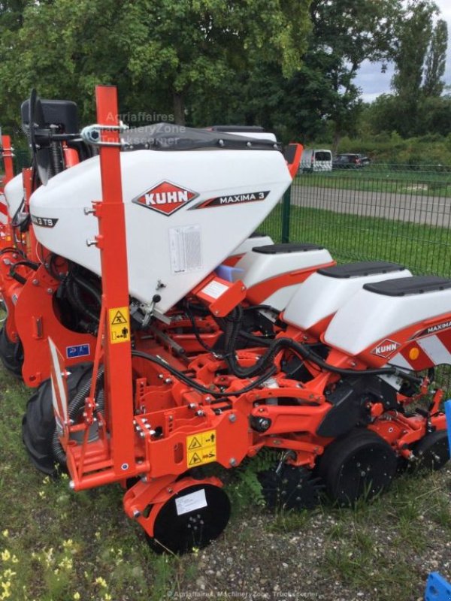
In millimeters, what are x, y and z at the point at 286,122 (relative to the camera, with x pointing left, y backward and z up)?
(-2897, -26266, 8513)

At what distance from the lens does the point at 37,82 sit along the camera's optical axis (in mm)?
11828

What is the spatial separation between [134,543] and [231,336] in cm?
115

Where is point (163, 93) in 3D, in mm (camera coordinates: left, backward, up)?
(1503, -13297, 5020)

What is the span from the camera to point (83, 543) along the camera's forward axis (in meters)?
2.72

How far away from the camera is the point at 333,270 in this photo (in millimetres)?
3303

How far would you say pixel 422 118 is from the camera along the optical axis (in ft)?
158

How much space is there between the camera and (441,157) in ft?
106

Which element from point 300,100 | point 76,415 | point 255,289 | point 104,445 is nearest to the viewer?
point 104,445

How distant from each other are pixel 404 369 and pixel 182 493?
4.45 feet

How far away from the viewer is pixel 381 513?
2.90 m

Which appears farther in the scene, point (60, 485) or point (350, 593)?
point (60, 485)

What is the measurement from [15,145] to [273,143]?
18.6 metres

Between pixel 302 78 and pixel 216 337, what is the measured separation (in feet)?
80.3

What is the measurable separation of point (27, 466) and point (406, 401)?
2315 mm

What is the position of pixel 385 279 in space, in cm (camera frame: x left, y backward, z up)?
(-96, -330, 13)

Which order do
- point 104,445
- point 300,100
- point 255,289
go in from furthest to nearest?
point 300,100
point 255,289
point 104,445

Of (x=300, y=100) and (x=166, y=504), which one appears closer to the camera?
(x=166, y=504)

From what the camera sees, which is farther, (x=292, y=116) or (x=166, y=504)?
(x=292, y=116)

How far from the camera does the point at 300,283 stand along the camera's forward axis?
12.1 ft

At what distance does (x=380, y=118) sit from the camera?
50.4 metres

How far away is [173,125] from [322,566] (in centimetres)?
242

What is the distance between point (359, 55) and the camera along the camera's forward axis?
29.8 meters
